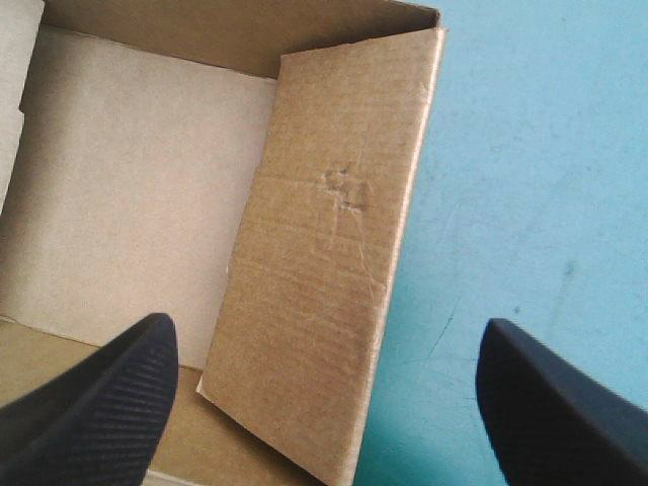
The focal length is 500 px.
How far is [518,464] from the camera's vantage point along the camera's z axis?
0.100m

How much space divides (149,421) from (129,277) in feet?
0.685

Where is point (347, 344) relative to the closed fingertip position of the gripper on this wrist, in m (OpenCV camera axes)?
(0.008, 0.013, 0.058)

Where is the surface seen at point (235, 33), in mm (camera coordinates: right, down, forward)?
(-44, -94, 254)

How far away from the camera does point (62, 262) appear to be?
0.990ft

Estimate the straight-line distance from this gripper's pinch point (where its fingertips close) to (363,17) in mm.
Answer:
141

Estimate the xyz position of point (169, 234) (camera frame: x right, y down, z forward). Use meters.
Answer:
(-0.092, 0.009, 0.300)

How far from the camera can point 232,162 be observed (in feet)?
0.989

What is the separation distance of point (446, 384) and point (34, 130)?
0.941 feet

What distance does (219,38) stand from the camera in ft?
0.869

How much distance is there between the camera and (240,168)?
11.85 inches

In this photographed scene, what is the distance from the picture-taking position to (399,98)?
19.0cm

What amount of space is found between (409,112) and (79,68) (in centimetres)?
22.6

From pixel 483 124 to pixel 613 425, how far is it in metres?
0.242

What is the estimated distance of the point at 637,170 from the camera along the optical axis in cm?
28.7

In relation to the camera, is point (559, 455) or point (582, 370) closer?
point (559, 455)

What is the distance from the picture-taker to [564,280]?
285 millimetres

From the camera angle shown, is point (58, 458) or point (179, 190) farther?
point (179, 190)

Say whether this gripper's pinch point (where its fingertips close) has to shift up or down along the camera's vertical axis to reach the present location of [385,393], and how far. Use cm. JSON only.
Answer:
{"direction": "down", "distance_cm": 6.7}

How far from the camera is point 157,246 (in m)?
0.299

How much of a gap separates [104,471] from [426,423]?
0.231 m

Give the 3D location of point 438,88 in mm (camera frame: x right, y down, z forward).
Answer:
(69, -78, 300)

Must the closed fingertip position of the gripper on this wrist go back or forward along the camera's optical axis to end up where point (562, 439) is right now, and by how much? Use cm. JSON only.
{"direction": "back", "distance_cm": 3.8}

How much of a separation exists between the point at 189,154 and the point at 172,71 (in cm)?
5.3
